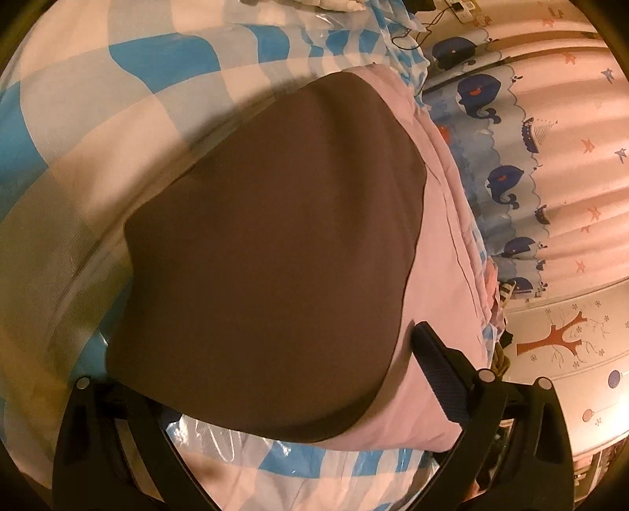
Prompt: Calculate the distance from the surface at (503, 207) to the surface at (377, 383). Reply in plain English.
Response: The segment joining the surface at (503, 207) and the surface at (377, 383) has a length of 1338 millimetres.

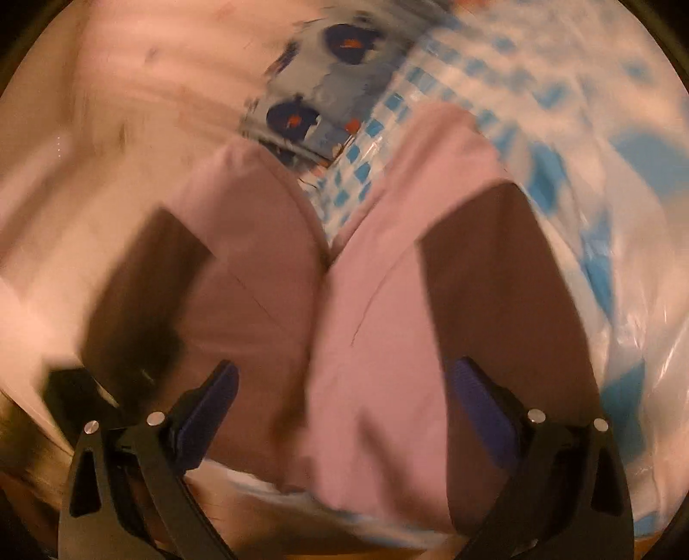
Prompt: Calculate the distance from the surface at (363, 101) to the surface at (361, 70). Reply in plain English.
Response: The segment joining the surface at (363, 101) and the surface at (361, 70) has a length of 145 millimetres.

